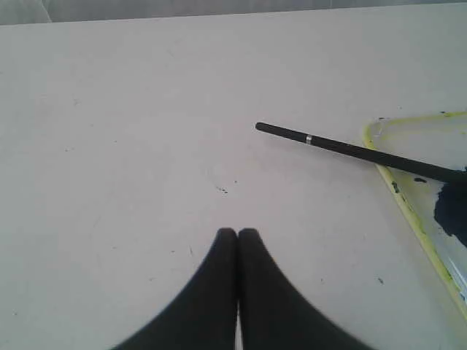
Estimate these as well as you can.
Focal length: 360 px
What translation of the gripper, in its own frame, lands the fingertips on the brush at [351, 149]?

108 mm right, 37 mm down, 214 mm forward

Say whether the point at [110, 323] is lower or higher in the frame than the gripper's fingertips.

lower

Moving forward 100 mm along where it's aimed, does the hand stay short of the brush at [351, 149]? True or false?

true

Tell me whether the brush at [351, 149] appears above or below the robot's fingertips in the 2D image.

above

